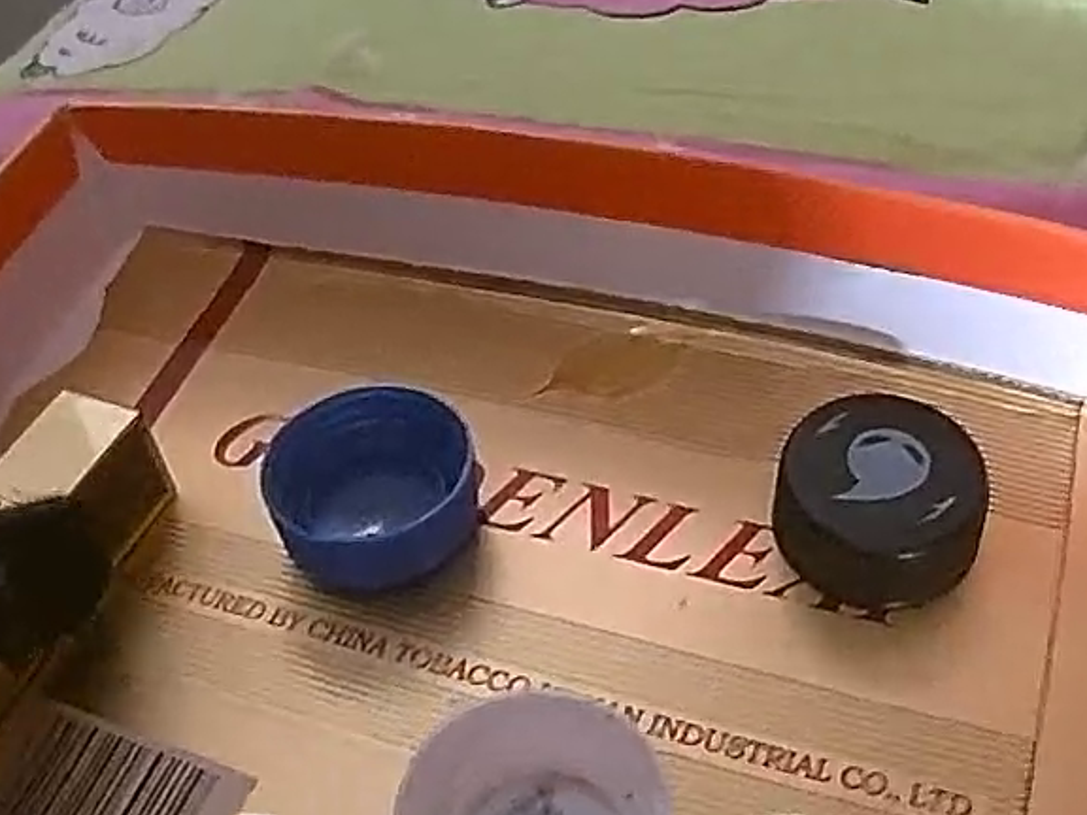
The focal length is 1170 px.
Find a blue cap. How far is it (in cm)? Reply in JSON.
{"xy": [365, 485], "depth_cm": 16.4}
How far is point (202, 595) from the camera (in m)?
0.17
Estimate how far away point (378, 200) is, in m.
0.19
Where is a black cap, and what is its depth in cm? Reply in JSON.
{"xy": [880, 510], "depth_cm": 14.6}
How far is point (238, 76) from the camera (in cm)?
26.0
